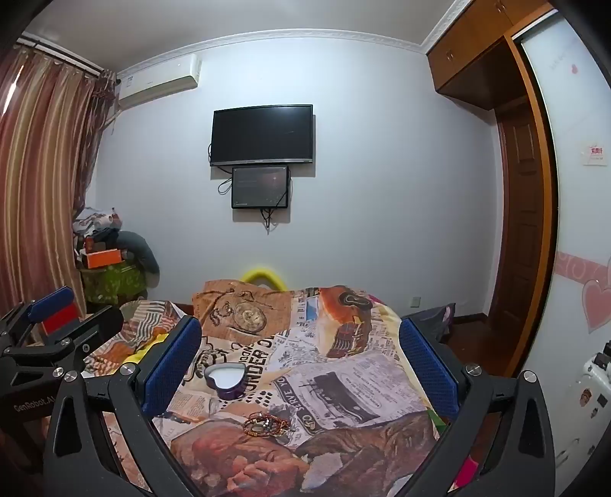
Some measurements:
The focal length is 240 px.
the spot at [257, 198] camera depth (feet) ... 5
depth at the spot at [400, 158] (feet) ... 5
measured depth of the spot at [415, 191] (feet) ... 5
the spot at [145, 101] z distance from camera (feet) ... 5
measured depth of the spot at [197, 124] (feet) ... 5
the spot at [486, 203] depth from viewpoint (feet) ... 5
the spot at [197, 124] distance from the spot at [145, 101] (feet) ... 2
